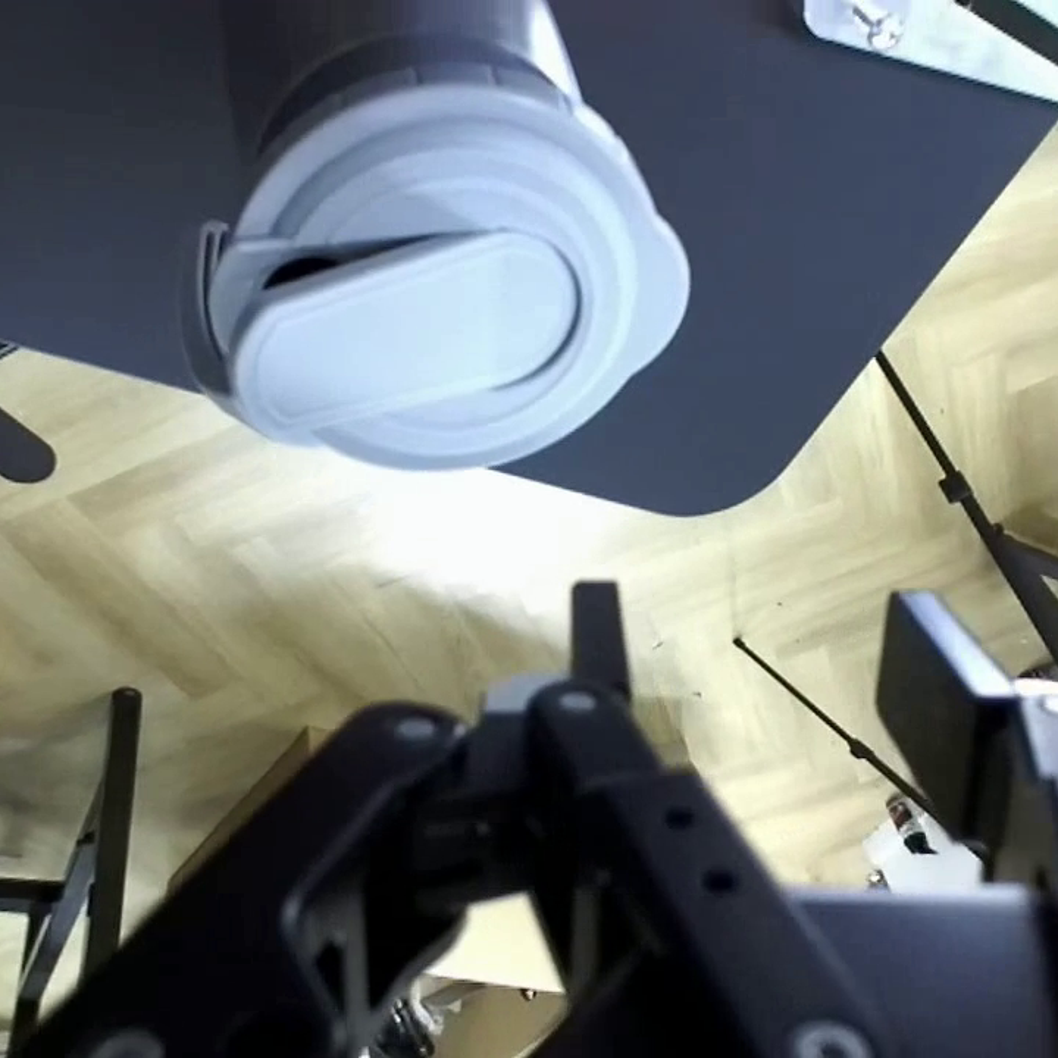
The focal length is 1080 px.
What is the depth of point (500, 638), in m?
1.792
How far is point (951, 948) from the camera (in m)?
0.090
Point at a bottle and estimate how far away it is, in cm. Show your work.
Location: (441, 293)
Opposite edges: (200, 235), (675, 235)
Span in pixels = 675 - 200 = 475 px
Real span ≈ 9.3 cm
Depth = focal length × real span / span in pixels = 1080 × 9.3 / 475 = 21.1 cm
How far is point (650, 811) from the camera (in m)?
0.096
